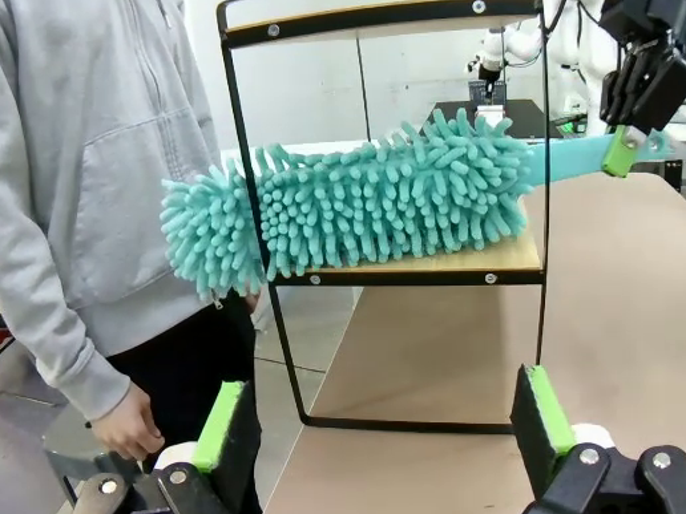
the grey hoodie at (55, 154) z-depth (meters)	0.478
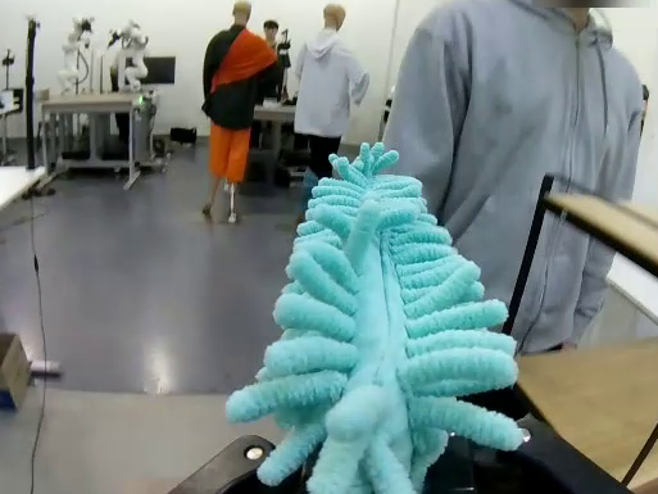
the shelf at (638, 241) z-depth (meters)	0.276
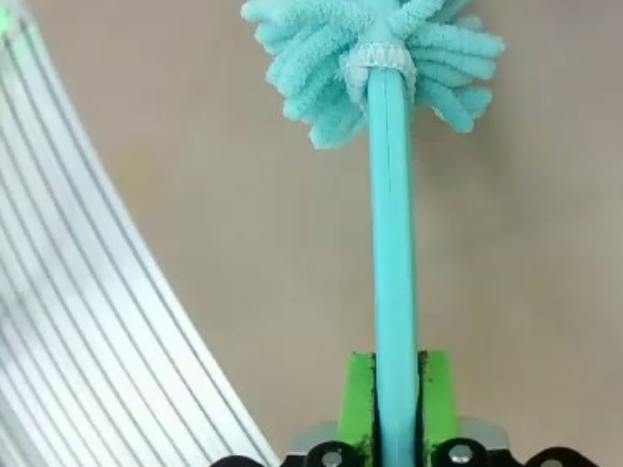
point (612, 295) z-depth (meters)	0.341
